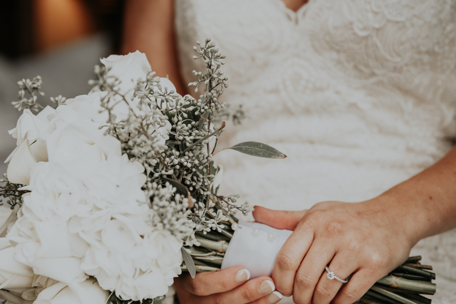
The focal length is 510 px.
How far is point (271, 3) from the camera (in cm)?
61.8
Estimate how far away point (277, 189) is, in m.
0.613
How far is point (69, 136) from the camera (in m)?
0.373
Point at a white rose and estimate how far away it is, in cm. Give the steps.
Position in the image: (132, 257)
Endpoints: (82, 235), (180, 272)
Size in the image = √((180 - 82)² + (272 - 235)²) = 105 px
Real size ≈ 7.4 cm
Depth = focal length · real size / size in the image = 510 · 7.4 / 105 = 35.9 cm
